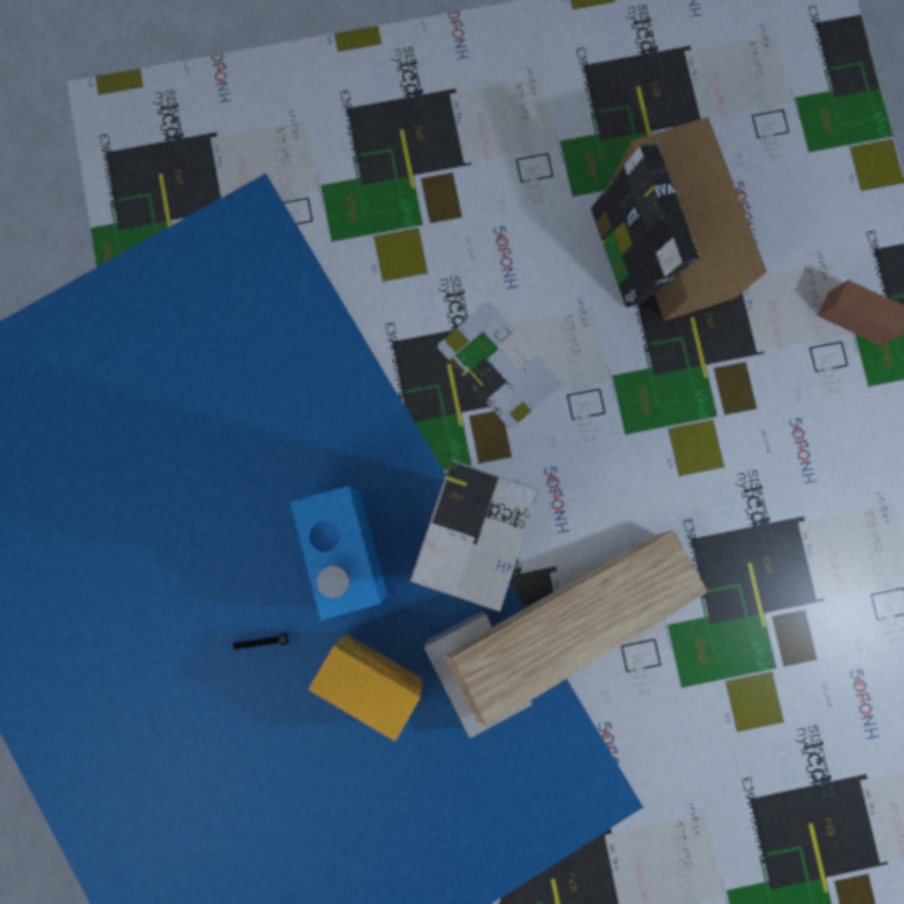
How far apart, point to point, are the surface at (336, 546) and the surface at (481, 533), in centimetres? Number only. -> 14
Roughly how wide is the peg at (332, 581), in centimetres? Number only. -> 2
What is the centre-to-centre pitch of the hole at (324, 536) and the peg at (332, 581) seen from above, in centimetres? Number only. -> 3
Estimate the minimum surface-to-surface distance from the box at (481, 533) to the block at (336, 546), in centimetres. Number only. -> 3
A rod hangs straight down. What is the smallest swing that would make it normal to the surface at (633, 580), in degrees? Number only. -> 13
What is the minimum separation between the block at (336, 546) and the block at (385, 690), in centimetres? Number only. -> 2
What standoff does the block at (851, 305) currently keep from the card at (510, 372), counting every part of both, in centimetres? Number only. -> 21
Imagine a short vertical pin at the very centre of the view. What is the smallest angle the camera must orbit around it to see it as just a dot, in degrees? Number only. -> 6
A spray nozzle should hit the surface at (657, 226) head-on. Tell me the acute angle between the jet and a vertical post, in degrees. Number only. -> 78
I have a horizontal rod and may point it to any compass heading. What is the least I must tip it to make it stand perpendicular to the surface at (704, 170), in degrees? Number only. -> 90
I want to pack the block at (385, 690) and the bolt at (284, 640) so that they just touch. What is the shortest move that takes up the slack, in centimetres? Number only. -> 3
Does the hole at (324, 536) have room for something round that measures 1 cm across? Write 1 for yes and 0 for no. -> 1
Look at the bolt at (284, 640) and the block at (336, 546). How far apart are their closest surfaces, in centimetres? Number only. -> 4
